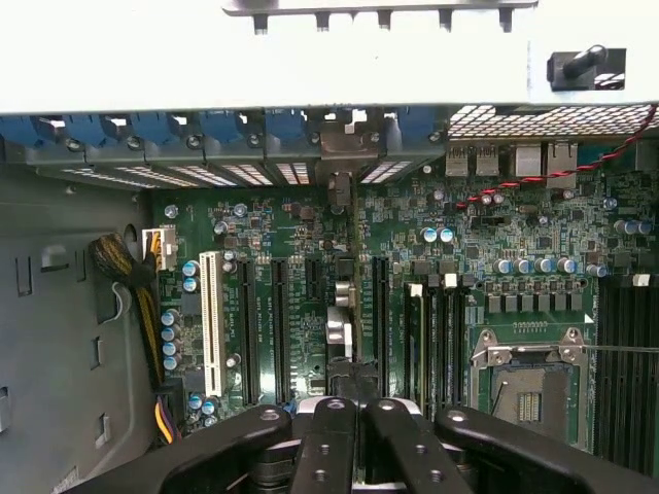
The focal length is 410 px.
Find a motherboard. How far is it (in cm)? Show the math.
Location: (470, 282)
Edge pixels: (159, 291), (651, 311)
Span in the image = √((651 − 159)² + (311 − 291)²) = 492 px
Physical span ≈ 31.0 cm
Distance from the camera = focal length × physical span ÷ span in the image = 410 × 31.0 ÷ 492 = 25.8 cm
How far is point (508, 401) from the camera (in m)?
0.257
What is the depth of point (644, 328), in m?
0.256
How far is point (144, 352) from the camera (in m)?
0.242
